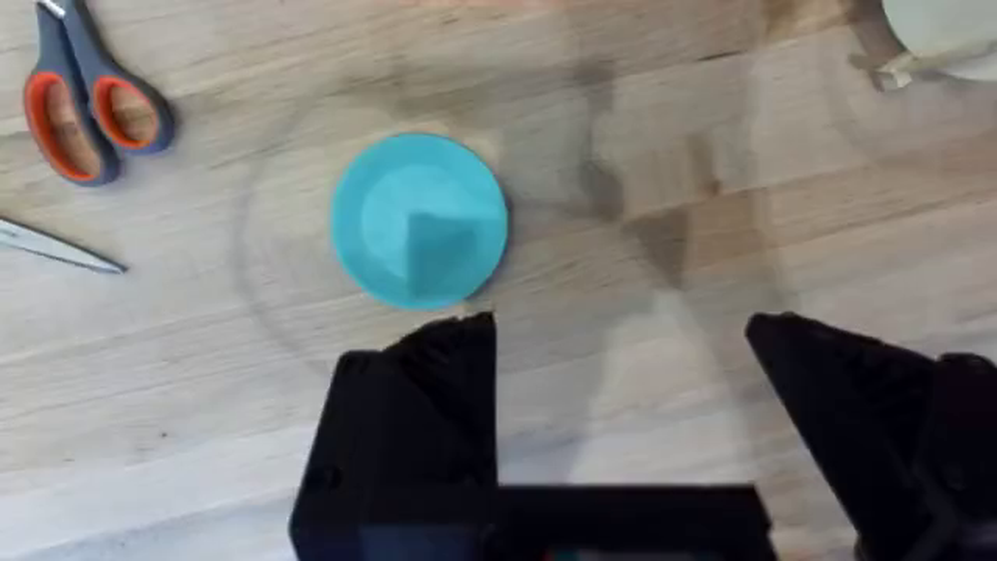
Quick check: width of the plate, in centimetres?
11.4 centimetres.
